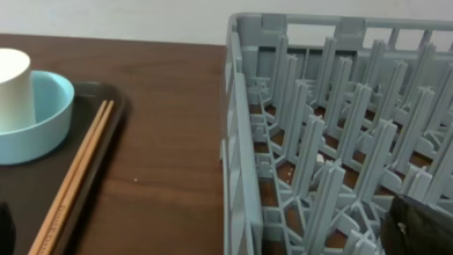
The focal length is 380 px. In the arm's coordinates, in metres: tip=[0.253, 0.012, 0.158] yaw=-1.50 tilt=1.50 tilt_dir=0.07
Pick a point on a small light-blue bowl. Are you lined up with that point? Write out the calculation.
Small light-blue bowl: pixel (12, 147)
Where the gripper would land if it went straight down: below the image
Error right in the image ≈ -0.167 m
Error up in the image ≈ 0.209 m
Image right, in the arm's axes = (cos(yaw), sin(yaw)) = (cos(-1.50), sin(-1.50)) = (0.071, -0.997)
Image up, in the arm's axes = (-sin(yaw), cos(yaw)) = (0.997, 0.071)
Move = error right × image right + error up × image up = -0.167 × (0.071, -0.997) + 0.209 × (0.997, 0.071) = (0.197, 0.181) m
Goal = tip + move = (0.253, 0.012) + (0.197, 0.181) = (0.450, 0.193) m
Distance to move = √(0.197² + 0.181²) = 0.268 m
Lined up (within 0.02 m)? 0.268 ≥ 0.02, so no
